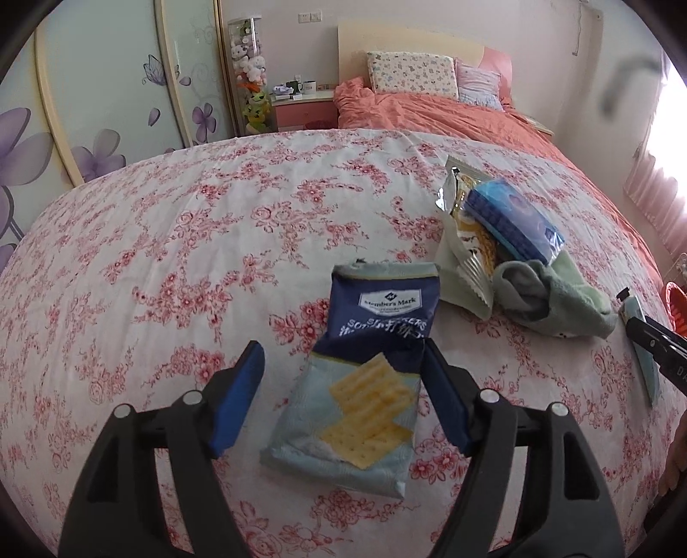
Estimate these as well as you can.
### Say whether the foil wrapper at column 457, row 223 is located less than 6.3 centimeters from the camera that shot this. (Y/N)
N

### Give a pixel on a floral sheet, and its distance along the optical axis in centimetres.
column 193, row 241, 18 centimeters

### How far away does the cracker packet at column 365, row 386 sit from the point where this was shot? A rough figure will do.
9 centimeters

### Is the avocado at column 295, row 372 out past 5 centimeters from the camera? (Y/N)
no avocado in view

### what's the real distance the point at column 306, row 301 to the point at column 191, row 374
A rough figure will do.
8 centimeters

